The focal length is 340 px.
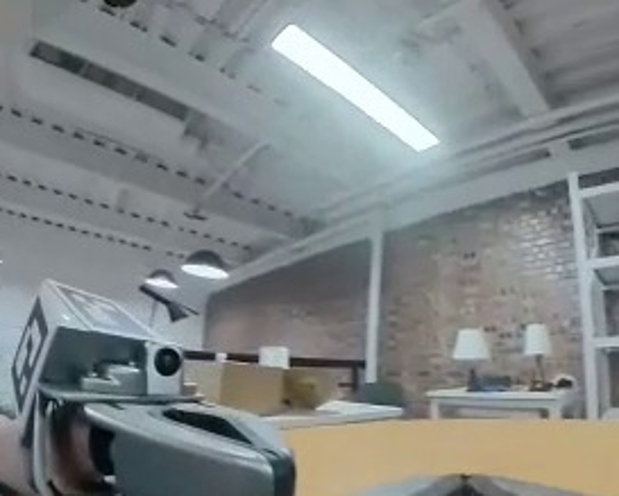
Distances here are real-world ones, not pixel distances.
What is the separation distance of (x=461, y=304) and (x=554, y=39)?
2.12 metres

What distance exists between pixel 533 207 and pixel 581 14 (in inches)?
56.54

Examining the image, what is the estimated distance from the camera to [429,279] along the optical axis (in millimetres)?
2957

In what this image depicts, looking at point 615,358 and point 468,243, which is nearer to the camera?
point 615,358

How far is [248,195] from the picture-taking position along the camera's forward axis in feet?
15.26

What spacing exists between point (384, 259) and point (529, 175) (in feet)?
5.52

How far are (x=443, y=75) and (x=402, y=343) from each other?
229.1cm

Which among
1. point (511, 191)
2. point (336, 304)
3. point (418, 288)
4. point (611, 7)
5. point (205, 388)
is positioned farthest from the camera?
point (336, 304)

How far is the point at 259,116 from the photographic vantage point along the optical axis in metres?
2.88

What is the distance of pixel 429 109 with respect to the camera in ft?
8.70

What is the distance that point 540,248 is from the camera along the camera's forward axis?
2.13 metres

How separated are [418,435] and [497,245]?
2239 mm

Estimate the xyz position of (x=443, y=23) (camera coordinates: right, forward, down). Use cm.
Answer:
(70.1, 191.4, -145.1)

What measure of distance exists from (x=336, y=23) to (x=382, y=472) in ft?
8.09

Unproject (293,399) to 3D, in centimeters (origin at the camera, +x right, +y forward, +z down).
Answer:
(-7.3, 107.1, 47.1)

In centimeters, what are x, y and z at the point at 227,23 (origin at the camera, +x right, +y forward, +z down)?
(-64.1, 230.0, -147.3)

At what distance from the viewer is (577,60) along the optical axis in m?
1.76

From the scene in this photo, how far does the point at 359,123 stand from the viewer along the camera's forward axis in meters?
3.04

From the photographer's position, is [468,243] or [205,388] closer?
[205,388]

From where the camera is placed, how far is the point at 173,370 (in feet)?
0.69

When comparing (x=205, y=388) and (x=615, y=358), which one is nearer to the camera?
(x=205, y=388)

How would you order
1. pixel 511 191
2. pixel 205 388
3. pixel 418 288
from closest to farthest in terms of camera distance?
pixel 205 388
pixel 511 191
pixel 418 288

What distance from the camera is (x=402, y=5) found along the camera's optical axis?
74.57 inches
